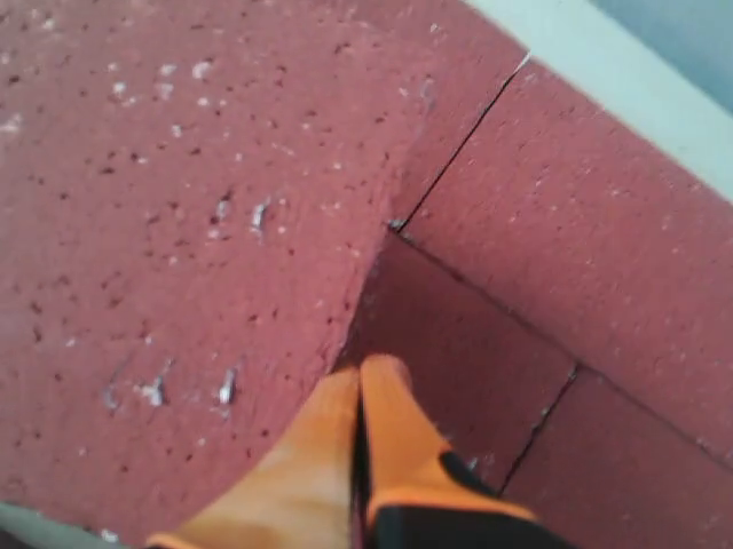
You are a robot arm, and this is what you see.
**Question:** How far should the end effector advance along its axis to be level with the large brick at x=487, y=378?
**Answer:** 5.0 in

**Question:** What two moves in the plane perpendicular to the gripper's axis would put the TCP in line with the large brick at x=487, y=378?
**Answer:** right 2.3 in, then down 3.0 in

